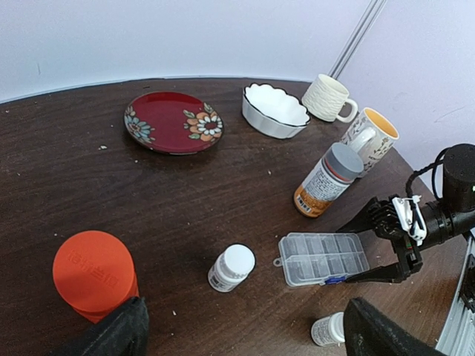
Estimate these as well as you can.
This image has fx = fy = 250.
How wide must the gripper open to fit around the small white bottle at <234, 263>?
~3.1 centimetres
